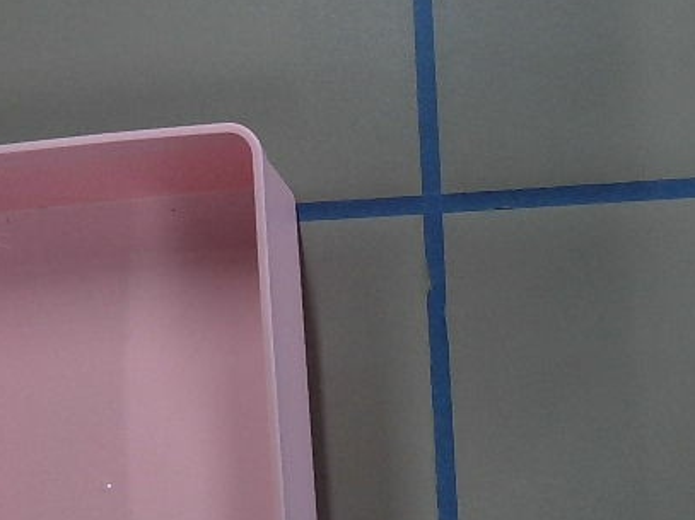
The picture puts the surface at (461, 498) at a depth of 40.5 cm.
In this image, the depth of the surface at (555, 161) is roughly 40.7 cm.
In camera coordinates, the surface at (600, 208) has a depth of 40.3 cm.
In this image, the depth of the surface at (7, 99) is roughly 45.4 cm.
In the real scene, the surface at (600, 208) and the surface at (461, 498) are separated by 16.4 cm, point to point.
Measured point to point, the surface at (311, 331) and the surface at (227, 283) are 5.2 cm apart.
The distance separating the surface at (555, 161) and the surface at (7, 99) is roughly 31.1 cm.
